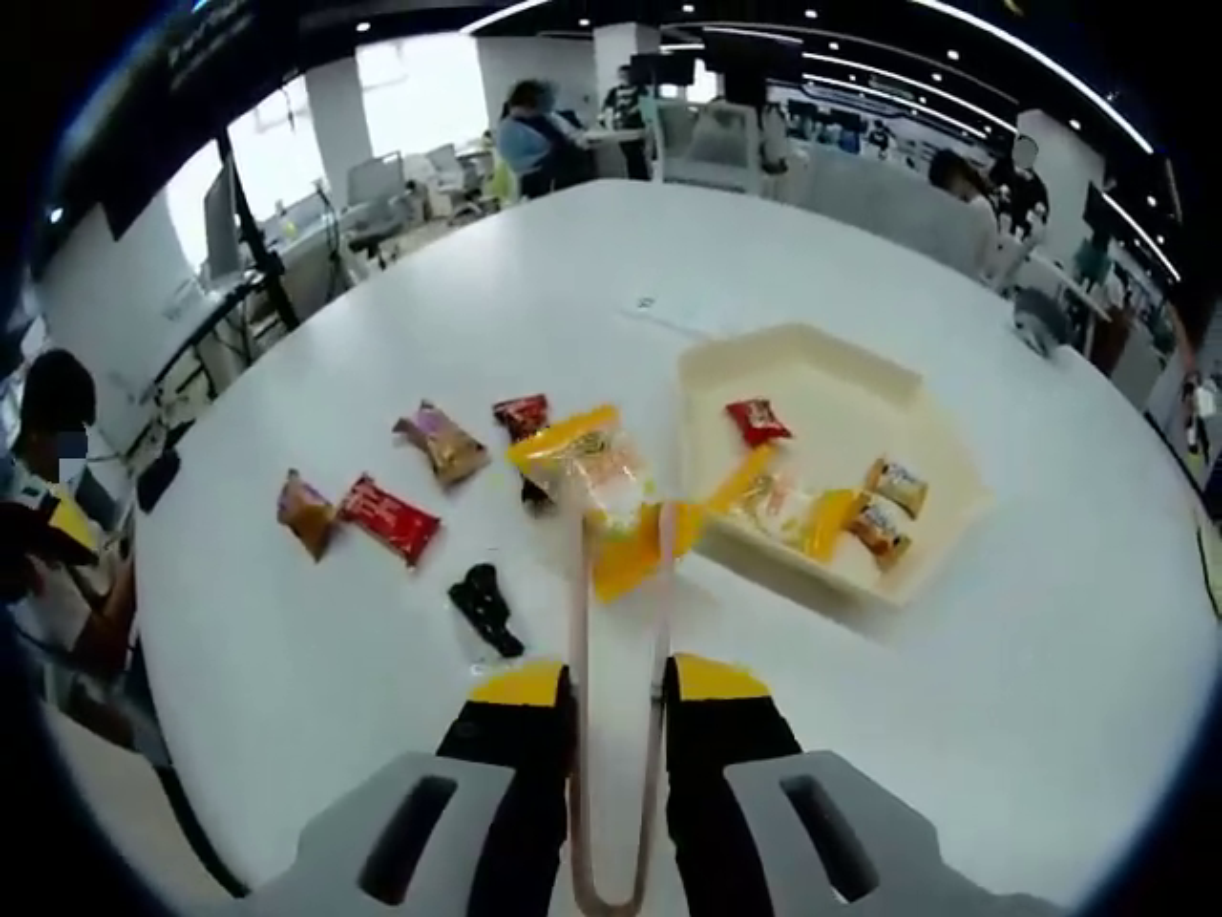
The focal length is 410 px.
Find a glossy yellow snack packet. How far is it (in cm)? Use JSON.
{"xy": [583, 449], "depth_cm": 14.2}
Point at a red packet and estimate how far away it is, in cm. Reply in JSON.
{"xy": [392, 520], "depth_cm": 20.7}
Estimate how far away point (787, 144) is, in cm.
119.2
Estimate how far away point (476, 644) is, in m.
0.175
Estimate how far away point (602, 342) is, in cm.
32.3
